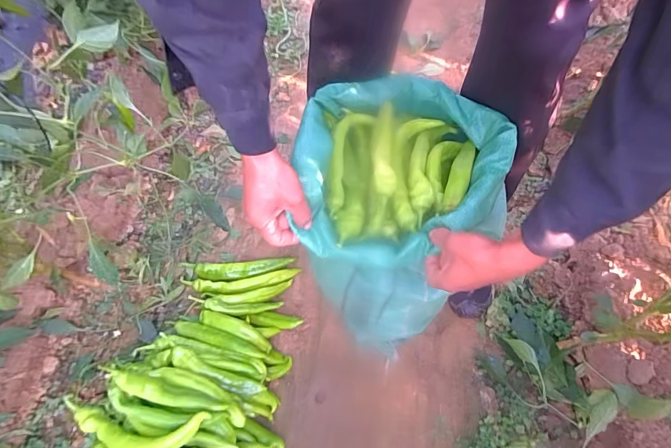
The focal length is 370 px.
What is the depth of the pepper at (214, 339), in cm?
77.7
